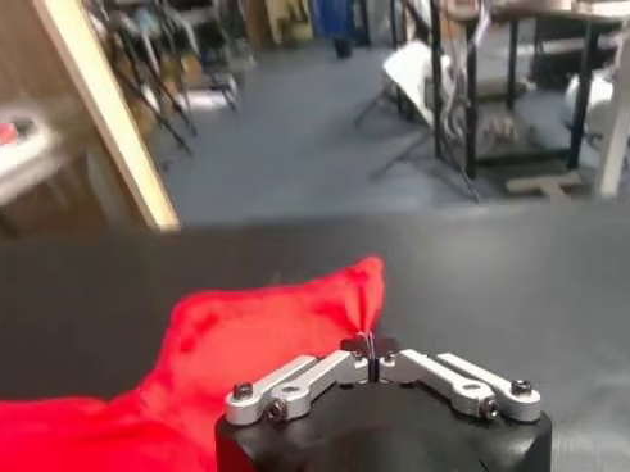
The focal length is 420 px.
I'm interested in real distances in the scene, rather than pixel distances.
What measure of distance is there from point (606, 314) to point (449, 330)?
96 millimetres

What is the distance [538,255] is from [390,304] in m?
0.119

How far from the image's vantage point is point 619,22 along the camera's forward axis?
106.5cm

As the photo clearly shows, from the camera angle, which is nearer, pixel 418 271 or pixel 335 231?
pixel 418 271

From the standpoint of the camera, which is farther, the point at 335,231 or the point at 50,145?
the point at 50,145

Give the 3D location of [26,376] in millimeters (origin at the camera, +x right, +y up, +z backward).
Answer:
(-203, -99, -310)

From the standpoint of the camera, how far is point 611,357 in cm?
22.0

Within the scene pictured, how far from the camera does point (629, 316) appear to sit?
240mm

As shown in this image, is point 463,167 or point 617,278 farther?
point 463,167

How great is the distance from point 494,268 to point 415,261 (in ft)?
0.198

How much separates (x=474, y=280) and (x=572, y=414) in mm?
115

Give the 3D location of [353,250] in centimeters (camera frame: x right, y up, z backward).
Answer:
(3.4, -1.3, -36.0)

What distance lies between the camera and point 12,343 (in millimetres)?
349

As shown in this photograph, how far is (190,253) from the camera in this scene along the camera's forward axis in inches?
16.27

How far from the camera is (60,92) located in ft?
4.061

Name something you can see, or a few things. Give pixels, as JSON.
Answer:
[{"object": "red cloth", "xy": [280, 327]}]

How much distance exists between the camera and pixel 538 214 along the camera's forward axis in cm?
35.0

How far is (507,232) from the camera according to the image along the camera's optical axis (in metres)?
0.338
